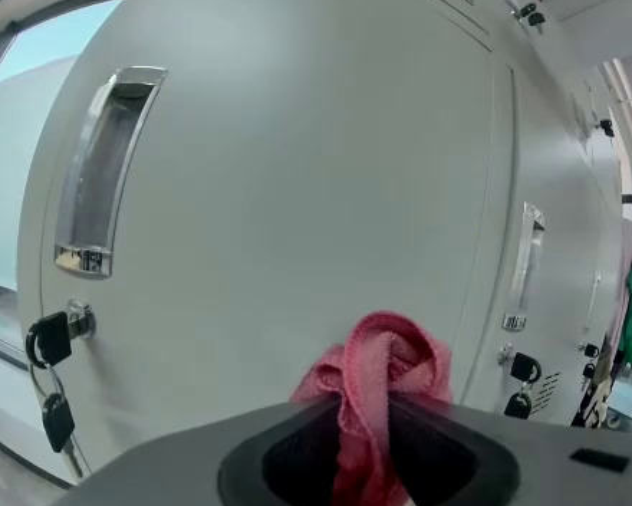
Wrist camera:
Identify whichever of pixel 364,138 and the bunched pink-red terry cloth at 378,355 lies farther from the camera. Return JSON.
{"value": "pixel 364,138"}
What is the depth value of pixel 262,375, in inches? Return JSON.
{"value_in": 4.0}
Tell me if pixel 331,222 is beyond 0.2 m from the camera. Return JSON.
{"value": false}
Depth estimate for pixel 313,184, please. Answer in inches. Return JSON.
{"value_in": 4.1}
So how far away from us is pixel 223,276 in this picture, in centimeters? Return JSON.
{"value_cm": 9.8}
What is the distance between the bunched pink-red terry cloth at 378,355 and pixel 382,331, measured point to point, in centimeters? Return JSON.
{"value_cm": 1.3}
